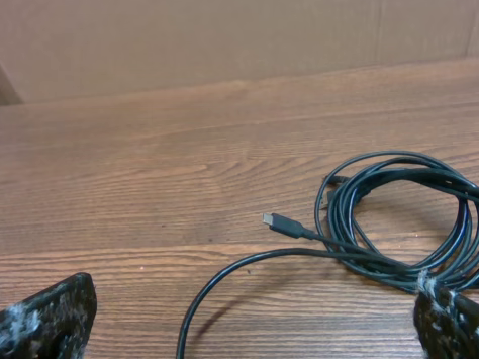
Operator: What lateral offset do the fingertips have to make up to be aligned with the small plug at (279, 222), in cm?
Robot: That's 1.4 cm to the right.
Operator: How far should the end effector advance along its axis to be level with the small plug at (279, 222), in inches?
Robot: Looks like 4.7 in.
